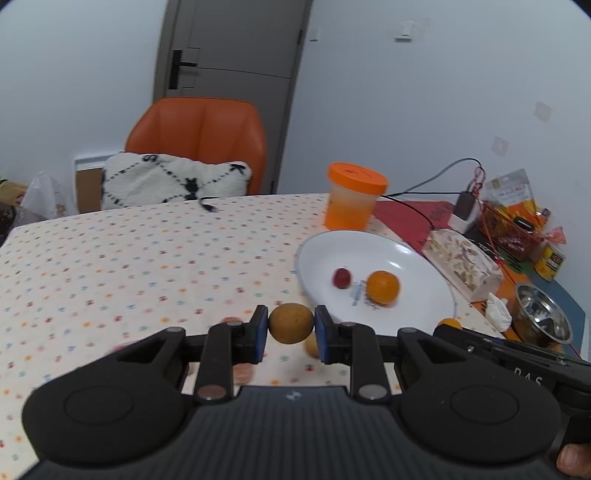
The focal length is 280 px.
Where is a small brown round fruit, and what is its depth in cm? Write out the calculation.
Pixel: (291, 323)
Opposite edges: (291, 302), (291, 344)
Span in pixels = 344 − 302 = 42 px
Actual span ≈ 2.2 cm
Depth = focal length × actual span ÷ span in pixels = 280 × 2.2 ÷ 42 = 14.7 cm
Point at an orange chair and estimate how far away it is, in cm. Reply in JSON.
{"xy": [201, 137], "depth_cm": 81.7}
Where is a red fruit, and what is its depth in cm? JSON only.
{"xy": [342, 278], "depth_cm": 32.0}
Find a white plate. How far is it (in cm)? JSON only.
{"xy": [414, 318], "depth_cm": 30.0}
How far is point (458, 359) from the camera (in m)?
0.073
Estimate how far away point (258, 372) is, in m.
0.220
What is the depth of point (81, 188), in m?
1.154
